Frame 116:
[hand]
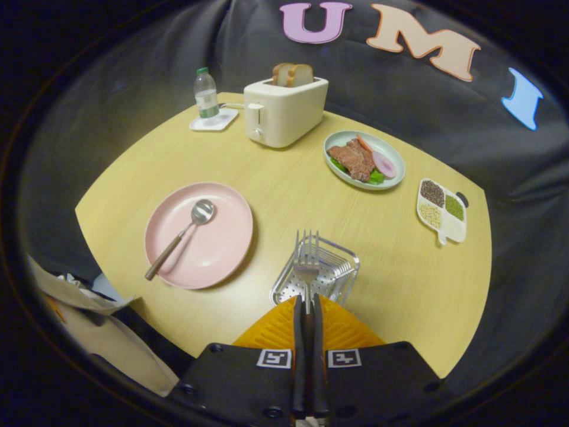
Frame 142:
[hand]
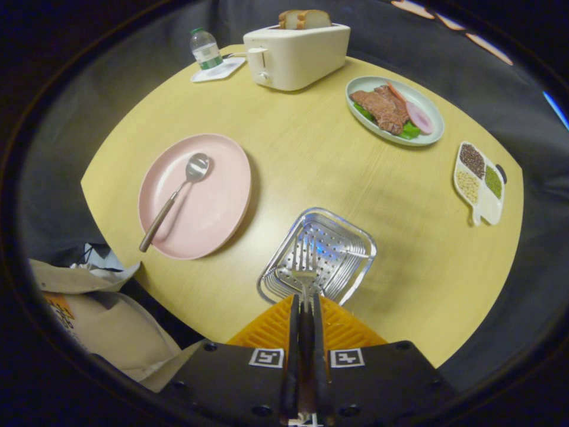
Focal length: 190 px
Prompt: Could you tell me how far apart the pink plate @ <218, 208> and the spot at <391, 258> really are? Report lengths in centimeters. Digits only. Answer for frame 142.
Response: 26.9

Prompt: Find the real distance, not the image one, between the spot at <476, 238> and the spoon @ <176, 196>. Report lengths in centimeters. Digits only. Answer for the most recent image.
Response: 53.6

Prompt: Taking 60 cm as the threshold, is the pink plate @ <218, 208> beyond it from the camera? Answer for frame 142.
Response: no

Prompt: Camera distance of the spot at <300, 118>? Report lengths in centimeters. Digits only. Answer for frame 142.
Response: 30.0

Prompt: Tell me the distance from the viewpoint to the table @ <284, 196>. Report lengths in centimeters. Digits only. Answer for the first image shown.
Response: 37.5

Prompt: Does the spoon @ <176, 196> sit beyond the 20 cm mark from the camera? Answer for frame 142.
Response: yes

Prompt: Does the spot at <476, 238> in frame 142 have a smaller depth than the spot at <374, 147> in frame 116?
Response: yes

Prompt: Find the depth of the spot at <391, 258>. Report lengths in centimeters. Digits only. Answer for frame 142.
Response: 24.4

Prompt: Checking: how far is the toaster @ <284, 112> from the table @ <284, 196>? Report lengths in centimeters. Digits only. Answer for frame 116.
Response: 19.6

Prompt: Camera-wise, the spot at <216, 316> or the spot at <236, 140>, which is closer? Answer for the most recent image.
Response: spot at <216, 316>

